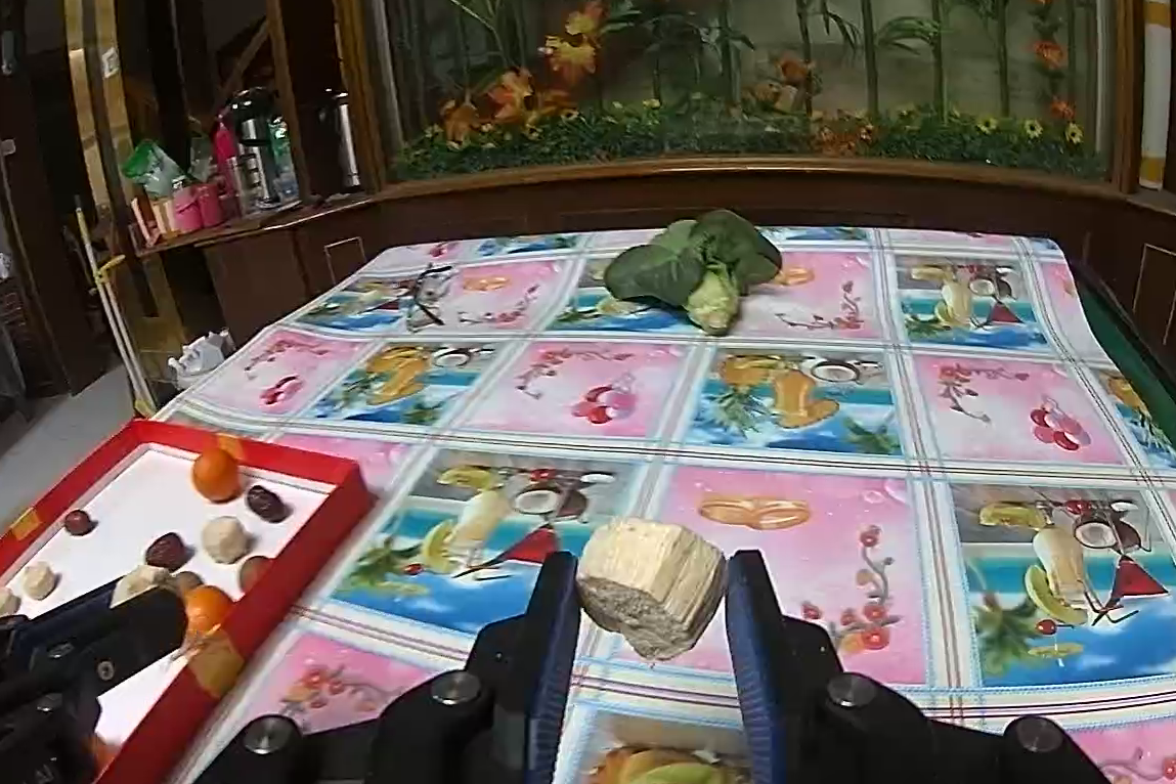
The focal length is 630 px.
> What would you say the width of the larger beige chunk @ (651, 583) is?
Approximately 2.7 cm
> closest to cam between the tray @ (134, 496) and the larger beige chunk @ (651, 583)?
The larger beige chunk
